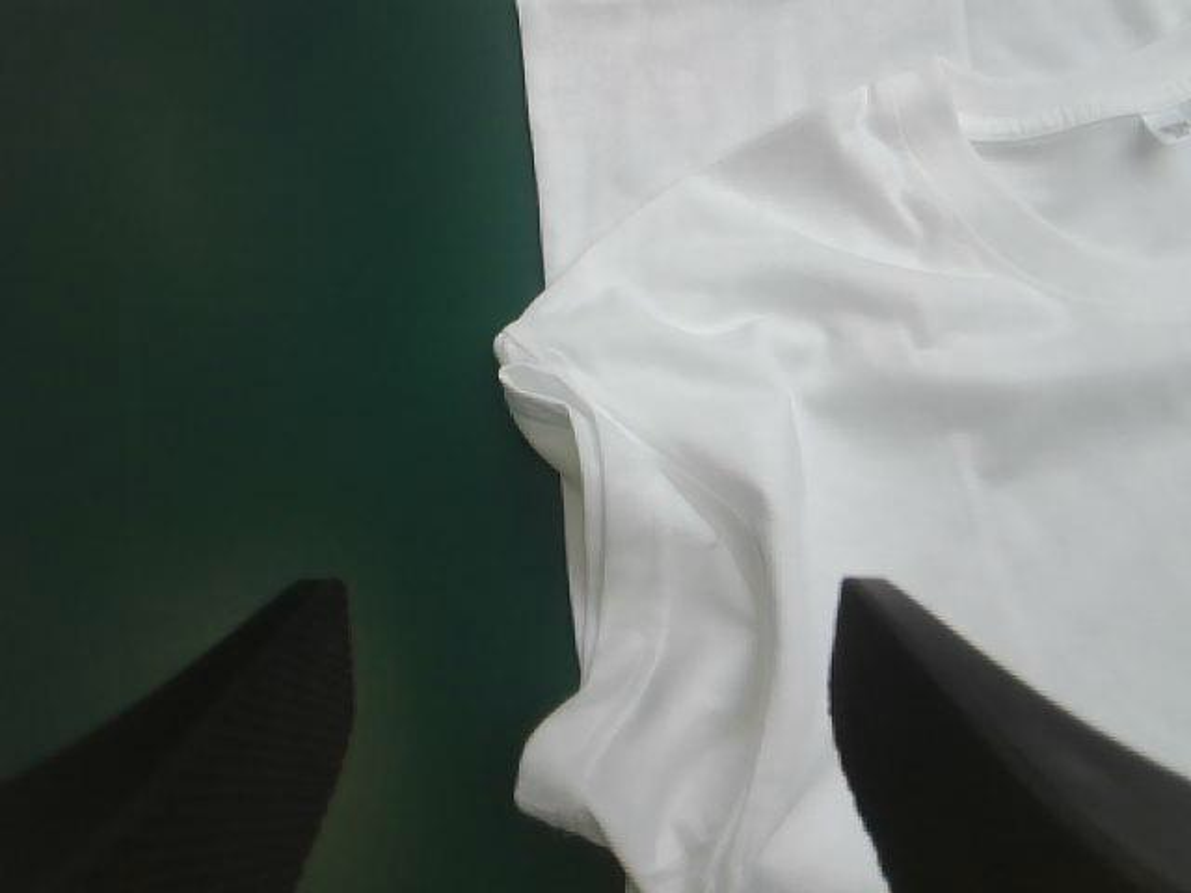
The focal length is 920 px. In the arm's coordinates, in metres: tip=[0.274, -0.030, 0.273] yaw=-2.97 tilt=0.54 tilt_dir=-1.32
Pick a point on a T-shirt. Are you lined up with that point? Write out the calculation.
T-shirt: at (883, 348)
Going straight down, the gripper lands at: (621, 591)
Gap right in the image ≈ 0.094 m
Gap up in the image ≈ 0.080 m
Image right, in the arm's axes = (cos(yaw), sin(yaw)) = (cos(-2.97), sin(-2.97)) = (-0.985, -0.171)
Image up, in the arm's axes = (-sin(yaw), cos(yaw)) = (0.171, -0.985)
Move = gap right * image right + gap up * image up = 0.094 * (-0.985, -0.171) + 0.080 * (0.171, -0.985) = (-0.079, -0.095) m
Target = tip + move = (0.274, -0.030) + (-0.079, -0.095) = (0.195, -0.125) m
Length of the move = sqrt((-0.079)^2 + (-0.095)^2) = 0.124 m
Lined up (within 0.02 m)? 0.124 >= 0.02, so no
